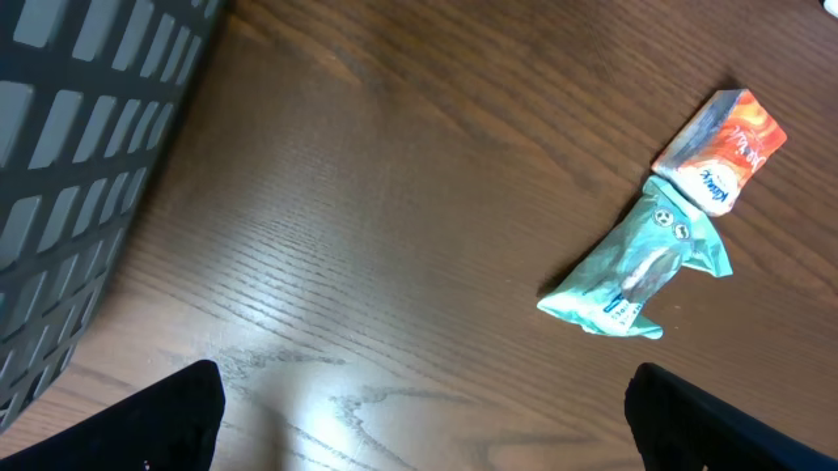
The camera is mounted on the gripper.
How far must the jaws travel forward to reach the level of the green packet near (664,237)? Spell it out.
eighteen centimetres
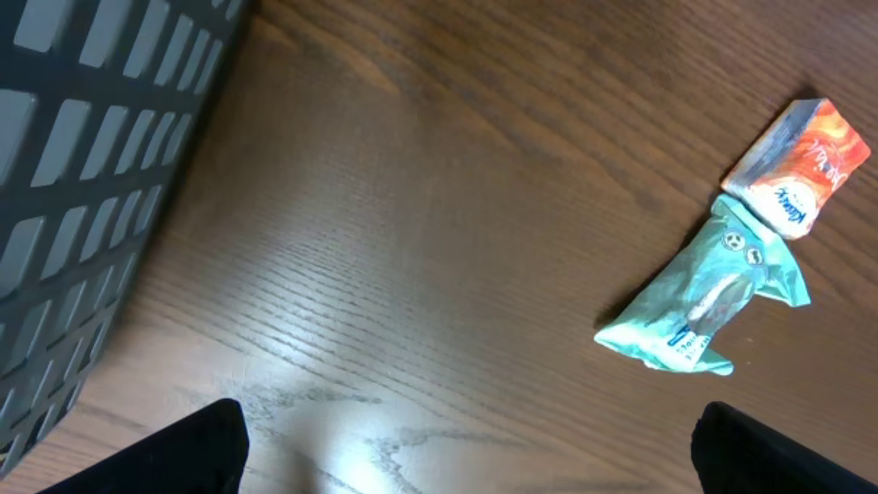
How far must the jaws travel forward to reach the level of the orange packet near (809,151)? Spell it out.
twenty-one centimetres
